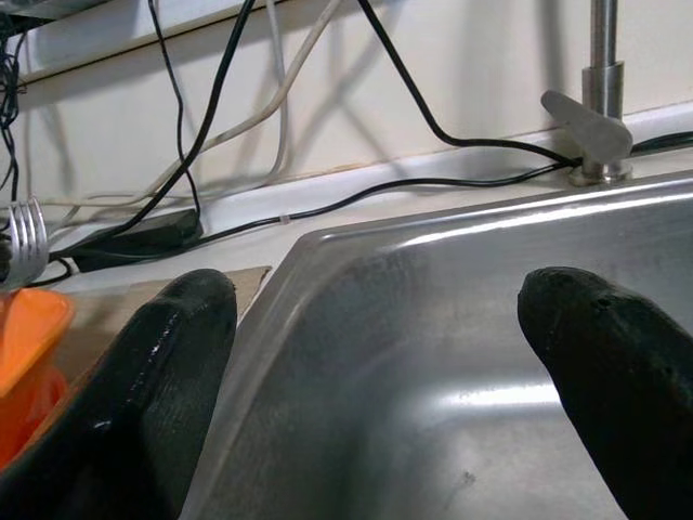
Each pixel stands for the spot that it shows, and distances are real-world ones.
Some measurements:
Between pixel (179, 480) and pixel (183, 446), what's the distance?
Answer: 0.005 m
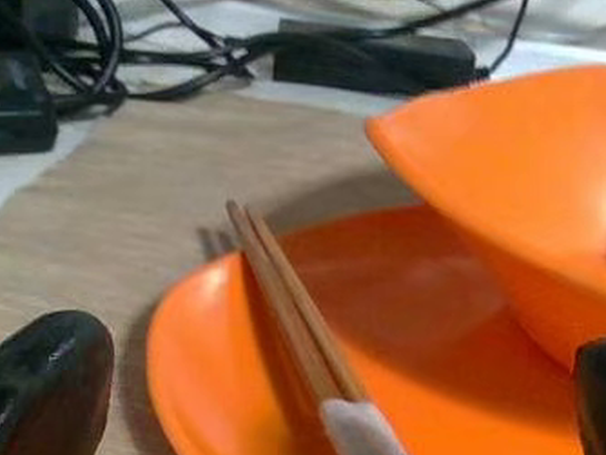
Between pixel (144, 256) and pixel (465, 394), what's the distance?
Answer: 0.117 m
